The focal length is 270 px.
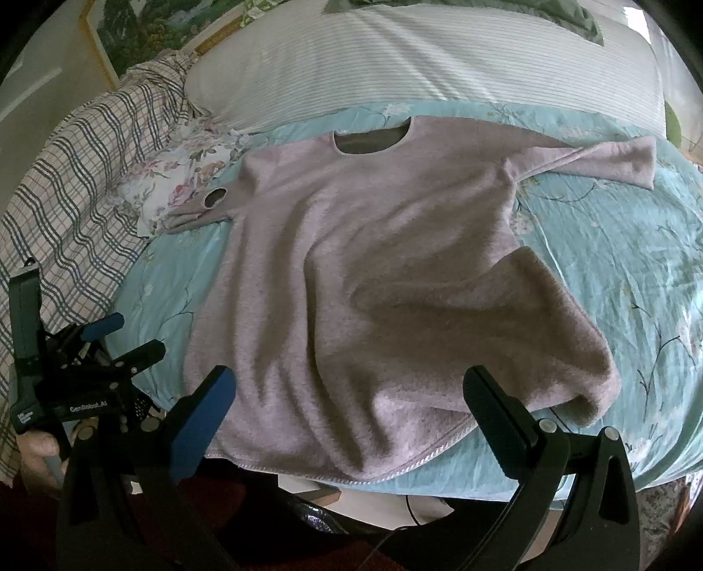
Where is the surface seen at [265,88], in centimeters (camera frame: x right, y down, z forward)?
(-23.2, -55.6, 57.3)

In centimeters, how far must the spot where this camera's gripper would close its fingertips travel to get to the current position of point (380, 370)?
5.5

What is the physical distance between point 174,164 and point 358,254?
0.66m

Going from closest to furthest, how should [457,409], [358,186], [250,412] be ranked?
1. [457,409]
2. [250,412]
3. [358,186]

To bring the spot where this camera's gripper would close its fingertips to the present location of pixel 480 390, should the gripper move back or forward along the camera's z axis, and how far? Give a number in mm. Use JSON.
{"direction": "back", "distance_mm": 42}

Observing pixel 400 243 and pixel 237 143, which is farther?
pixel 237 143

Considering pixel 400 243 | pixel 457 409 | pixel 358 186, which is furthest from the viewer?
pixel 358 186

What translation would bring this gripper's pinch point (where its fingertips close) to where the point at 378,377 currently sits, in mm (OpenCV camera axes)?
(18, 21, 42)

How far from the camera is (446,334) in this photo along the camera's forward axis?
196 millimetres

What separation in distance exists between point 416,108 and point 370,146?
17.7cm

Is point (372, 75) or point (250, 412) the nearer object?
point (250, 412)

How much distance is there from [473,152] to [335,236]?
27.1cm

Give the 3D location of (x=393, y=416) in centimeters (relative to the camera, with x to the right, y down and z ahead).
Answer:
(2.8, 8.2, 16.0)

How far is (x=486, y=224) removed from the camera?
24.8 centimetres

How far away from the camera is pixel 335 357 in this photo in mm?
220

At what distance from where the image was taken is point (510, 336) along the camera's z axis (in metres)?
0.16

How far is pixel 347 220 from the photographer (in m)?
0.37

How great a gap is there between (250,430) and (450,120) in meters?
0.58

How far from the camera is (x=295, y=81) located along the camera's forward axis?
1.789 ft

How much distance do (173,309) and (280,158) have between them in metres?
0.40

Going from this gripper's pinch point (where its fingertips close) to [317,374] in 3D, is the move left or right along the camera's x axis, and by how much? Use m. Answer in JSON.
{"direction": "left", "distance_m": 0.029}

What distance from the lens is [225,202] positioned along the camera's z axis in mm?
549

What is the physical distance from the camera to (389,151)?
45.8 cm

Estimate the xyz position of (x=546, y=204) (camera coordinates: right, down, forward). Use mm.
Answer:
(245, -105, 259)

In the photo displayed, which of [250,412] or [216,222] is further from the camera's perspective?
[216,222]

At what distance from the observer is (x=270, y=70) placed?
524 mm

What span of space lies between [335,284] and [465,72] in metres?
0.58
